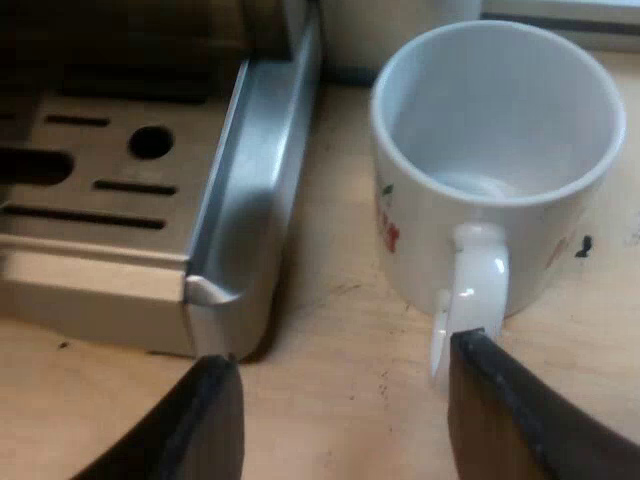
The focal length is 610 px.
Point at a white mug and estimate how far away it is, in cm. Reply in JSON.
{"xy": [490, 150], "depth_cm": 27.3}
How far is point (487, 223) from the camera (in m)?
0.193
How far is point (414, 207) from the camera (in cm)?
20.3
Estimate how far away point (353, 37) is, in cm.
31.9
